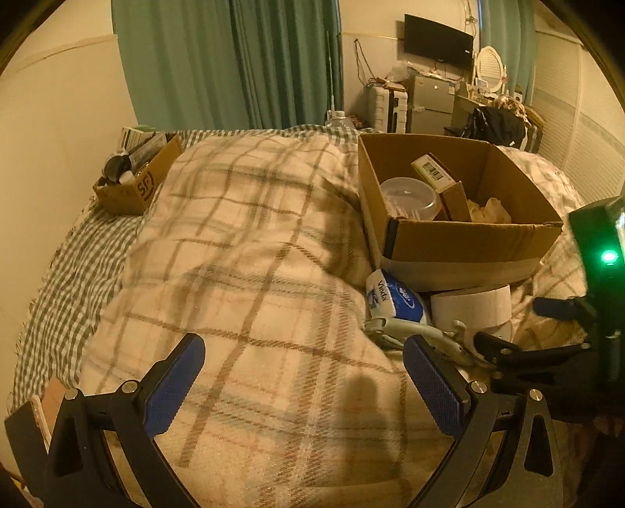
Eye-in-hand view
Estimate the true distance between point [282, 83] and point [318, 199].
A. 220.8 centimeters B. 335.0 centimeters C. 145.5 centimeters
A
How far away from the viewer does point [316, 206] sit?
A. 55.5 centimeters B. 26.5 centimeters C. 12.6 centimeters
B
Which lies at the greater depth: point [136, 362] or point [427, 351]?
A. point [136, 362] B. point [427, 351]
A
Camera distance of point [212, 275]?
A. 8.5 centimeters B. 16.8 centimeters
B
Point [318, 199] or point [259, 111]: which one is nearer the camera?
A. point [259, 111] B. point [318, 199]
B
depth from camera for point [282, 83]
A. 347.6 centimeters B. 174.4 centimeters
B
